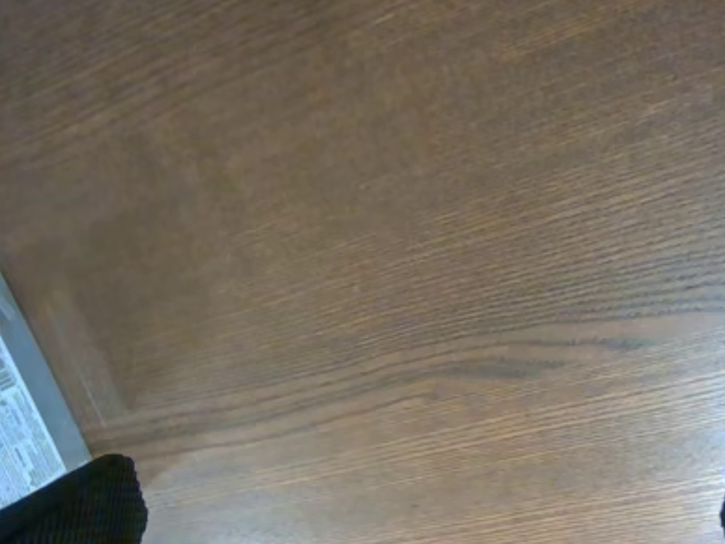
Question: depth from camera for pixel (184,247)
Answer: Somewhere near 12.4 in.

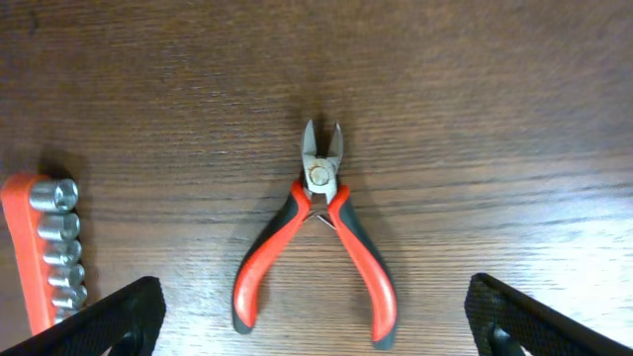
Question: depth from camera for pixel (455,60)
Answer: Somewhere near 4.9 in.

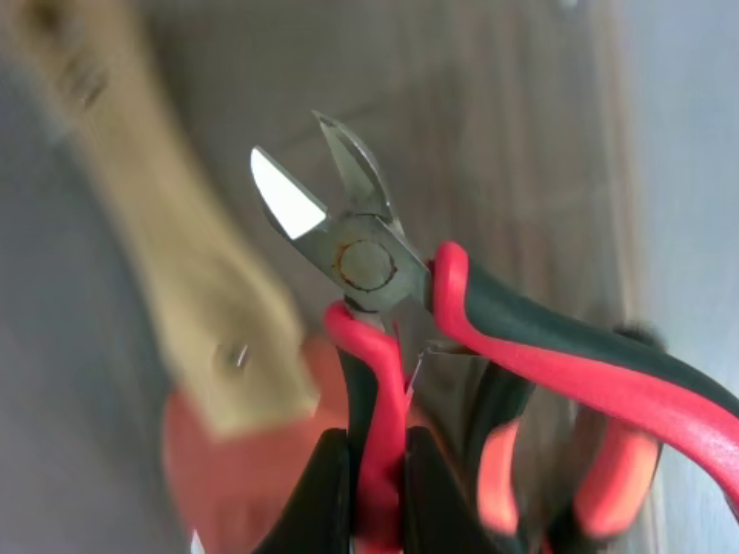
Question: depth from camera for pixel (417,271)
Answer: Somewhere near 3.3 in.

